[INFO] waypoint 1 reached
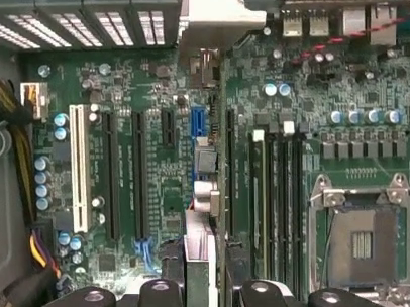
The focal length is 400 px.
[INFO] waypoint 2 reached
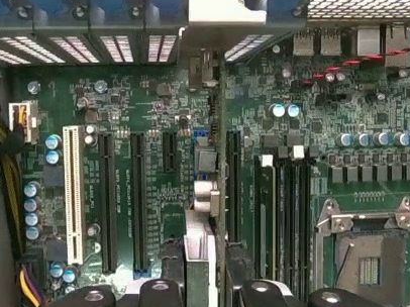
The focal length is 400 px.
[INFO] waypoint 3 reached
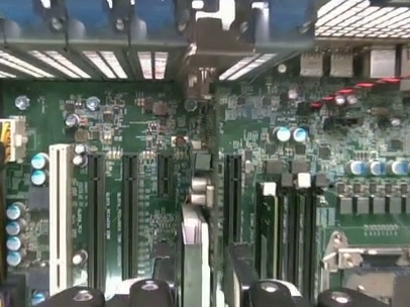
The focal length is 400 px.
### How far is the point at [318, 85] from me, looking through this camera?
246 millimeters

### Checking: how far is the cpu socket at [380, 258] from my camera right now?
257 millimeters

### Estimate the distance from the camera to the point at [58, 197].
222 millimeters

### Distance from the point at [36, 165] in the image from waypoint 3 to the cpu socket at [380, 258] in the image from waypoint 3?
216 millimeters

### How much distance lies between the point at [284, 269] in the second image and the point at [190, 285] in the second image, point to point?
157 millimeters

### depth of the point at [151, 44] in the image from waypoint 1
257 millimeters

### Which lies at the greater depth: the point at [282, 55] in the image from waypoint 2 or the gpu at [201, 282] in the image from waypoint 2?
the point at [282, 55] in the image from waypoint 2

